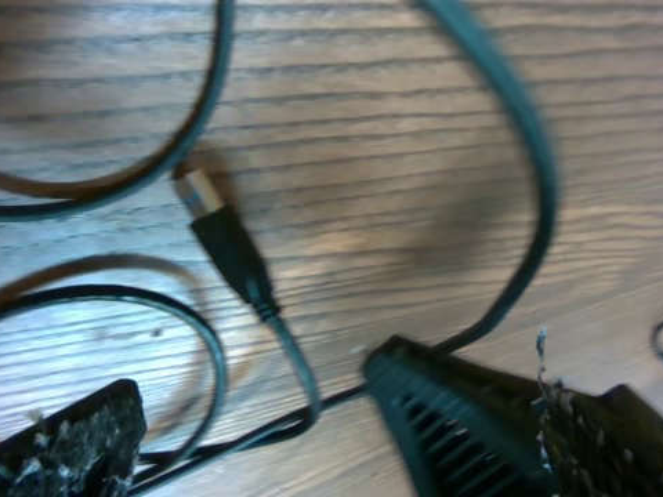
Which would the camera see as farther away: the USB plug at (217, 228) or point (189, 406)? Point (189, 406)
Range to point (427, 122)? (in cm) 15.7 cm
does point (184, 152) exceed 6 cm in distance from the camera Yes
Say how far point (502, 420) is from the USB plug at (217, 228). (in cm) 10.0 cm
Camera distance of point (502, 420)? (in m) 0.124 m
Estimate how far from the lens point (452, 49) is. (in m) 0.145 m
